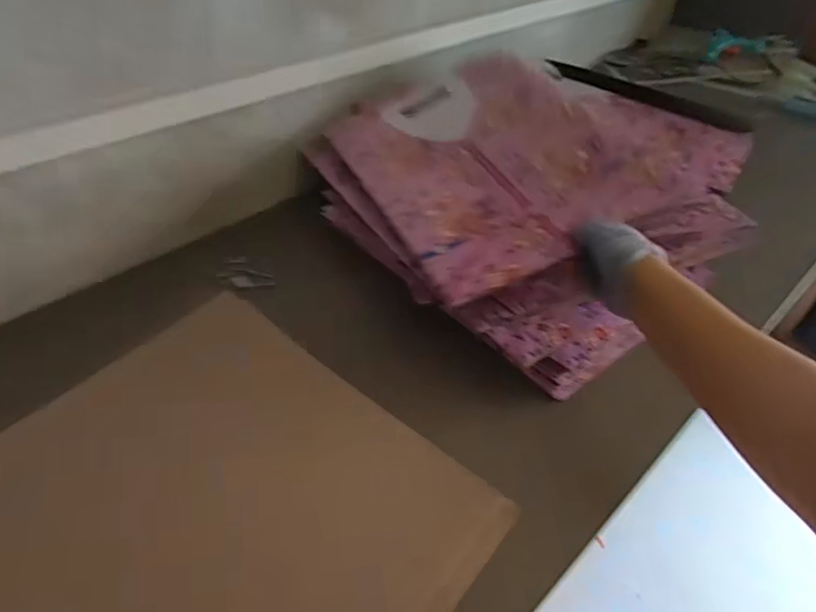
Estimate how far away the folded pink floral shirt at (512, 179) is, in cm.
62.2
